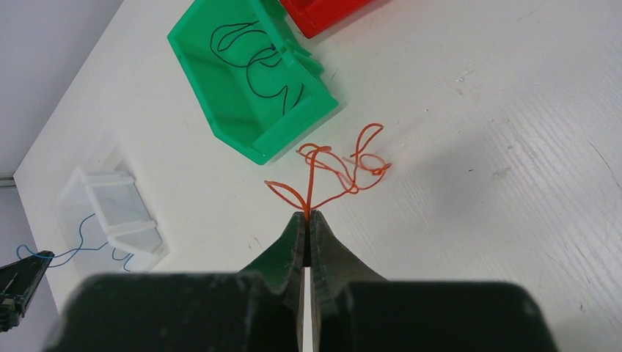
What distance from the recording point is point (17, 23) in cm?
50.4

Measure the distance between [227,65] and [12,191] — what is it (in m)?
0.773

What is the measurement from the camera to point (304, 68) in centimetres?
29.7

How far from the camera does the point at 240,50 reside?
16.09 inches

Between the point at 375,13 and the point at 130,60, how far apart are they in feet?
1.393

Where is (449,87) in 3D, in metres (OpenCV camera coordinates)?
(0.133, -0.088, 0.303)

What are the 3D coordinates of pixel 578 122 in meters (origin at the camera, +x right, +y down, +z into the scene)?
(0.220, -0.047, 0.258)

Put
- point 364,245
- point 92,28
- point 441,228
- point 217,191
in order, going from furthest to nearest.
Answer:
point 92,28, point 217,191, point 364,245, point 441,228

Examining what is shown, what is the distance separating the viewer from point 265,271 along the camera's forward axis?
0.258 feet

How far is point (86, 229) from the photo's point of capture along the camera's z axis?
0.543 meters

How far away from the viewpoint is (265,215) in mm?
419

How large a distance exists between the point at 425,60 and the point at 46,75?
2.267 ft

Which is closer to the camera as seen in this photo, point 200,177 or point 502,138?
point 502,138

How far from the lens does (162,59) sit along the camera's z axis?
19.47 inches

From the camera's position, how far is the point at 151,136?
0.519m

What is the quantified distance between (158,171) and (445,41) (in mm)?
451

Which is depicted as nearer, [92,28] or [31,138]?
[92,28]

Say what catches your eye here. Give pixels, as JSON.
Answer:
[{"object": "red cable", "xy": [337, 172]}]
